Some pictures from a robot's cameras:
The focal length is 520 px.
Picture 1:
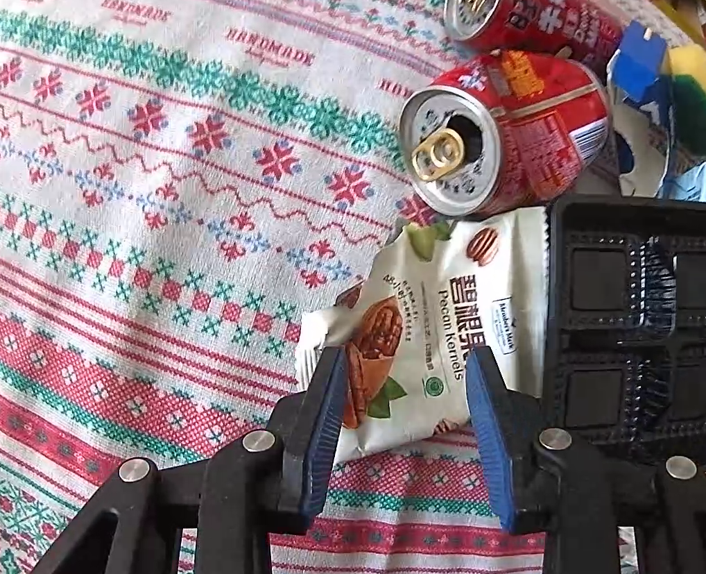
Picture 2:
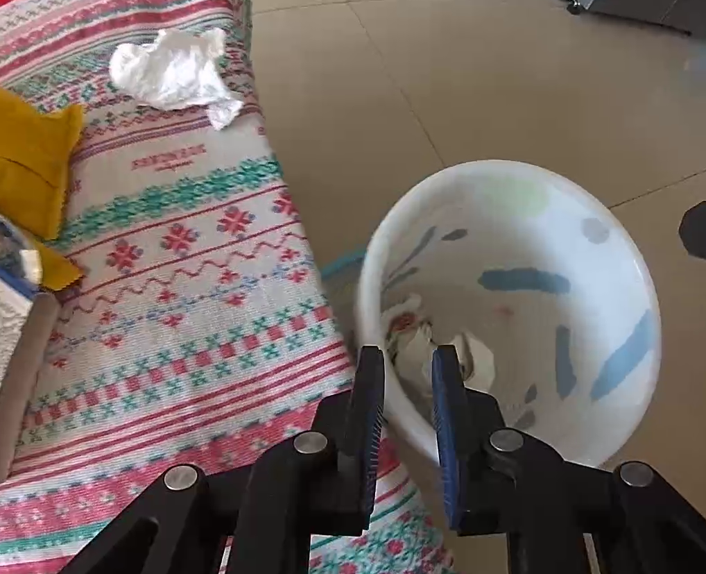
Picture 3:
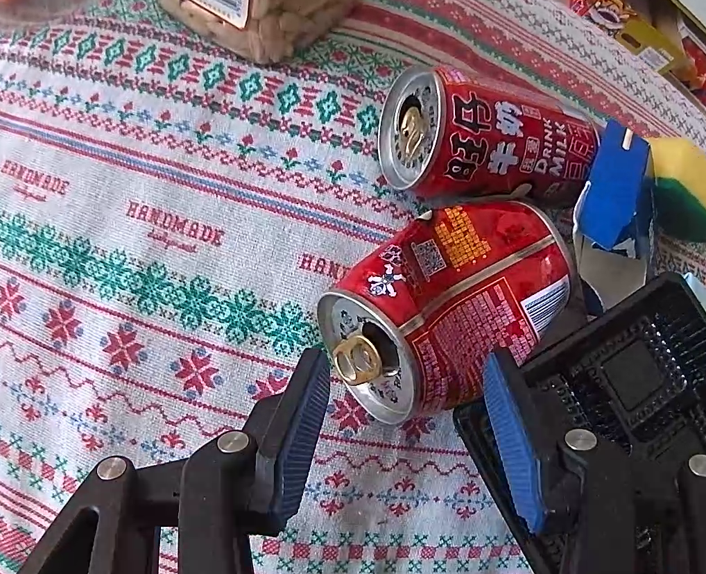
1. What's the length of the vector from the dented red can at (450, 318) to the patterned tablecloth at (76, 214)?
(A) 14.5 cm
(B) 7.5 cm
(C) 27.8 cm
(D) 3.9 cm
A
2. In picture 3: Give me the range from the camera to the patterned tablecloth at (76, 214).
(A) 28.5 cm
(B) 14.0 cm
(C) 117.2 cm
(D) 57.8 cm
B
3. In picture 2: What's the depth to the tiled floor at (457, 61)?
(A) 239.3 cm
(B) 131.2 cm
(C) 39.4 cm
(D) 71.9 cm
D
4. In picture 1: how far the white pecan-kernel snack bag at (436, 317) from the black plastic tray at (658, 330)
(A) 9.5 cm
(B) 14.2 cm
A
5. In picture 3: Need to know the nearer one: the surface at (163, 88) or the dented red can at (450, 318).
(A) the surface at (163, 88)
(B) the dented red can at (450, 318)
B
